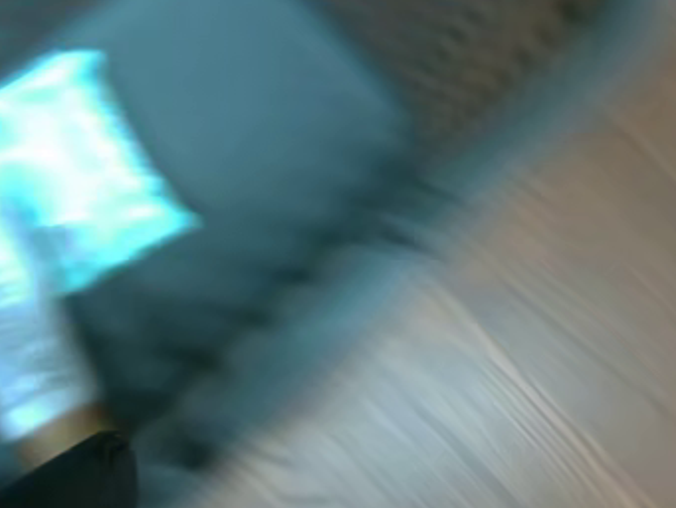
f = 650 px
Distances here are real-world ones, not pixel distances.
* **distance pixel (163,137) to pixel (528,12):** 0.308 m.
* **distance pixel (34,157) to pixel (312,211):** 0.179 m.
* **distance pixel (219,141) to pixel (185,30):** 0.084 m.
